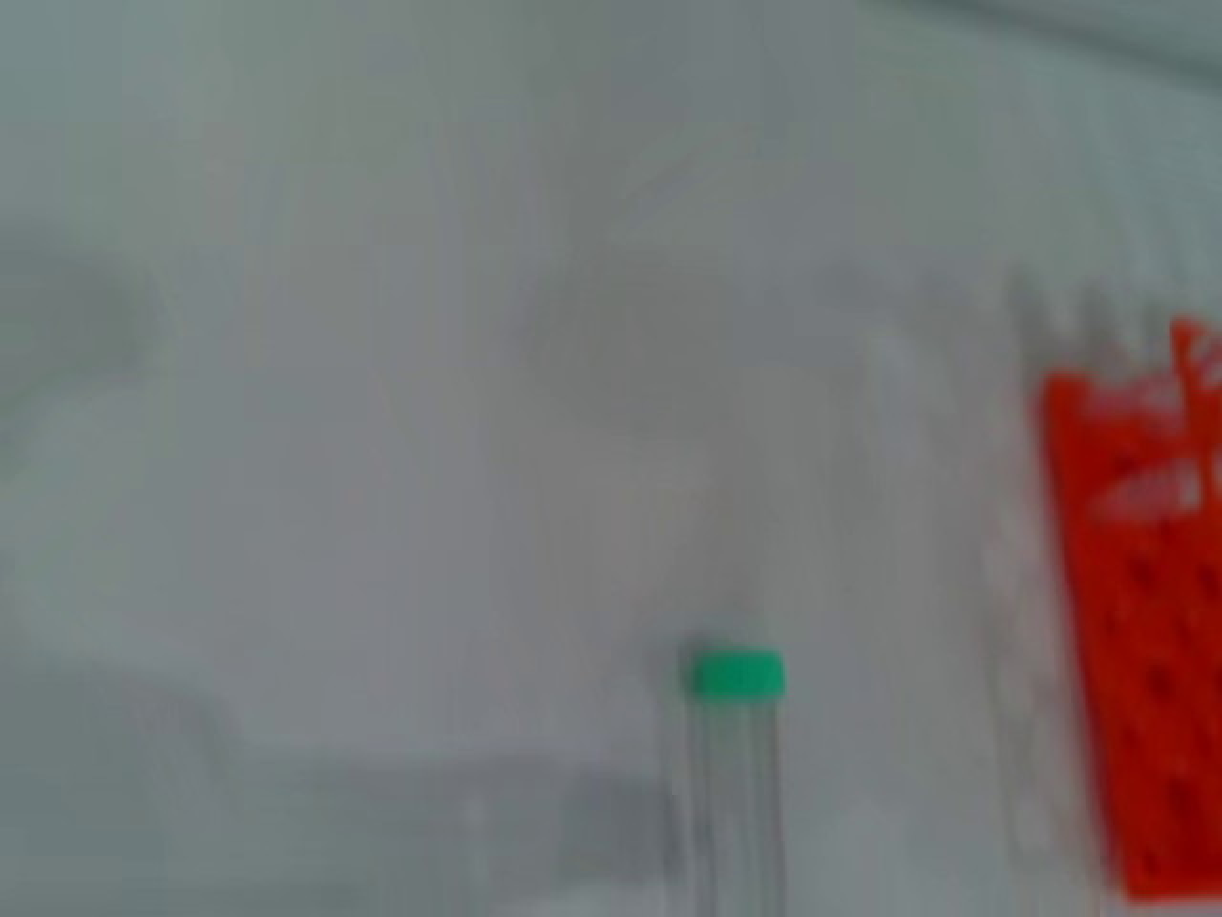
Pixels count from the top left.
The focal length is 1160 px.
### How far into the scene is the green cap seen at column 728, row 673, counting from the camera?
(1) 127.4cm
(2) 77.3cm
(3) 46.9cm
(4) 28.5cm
(4) 28.5cm

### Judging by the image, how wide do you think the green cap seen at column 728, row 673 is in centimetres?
1.4cm

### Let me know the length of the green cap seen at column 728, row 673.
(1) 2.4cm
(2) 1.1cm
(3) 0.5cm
(1) 2.4cm

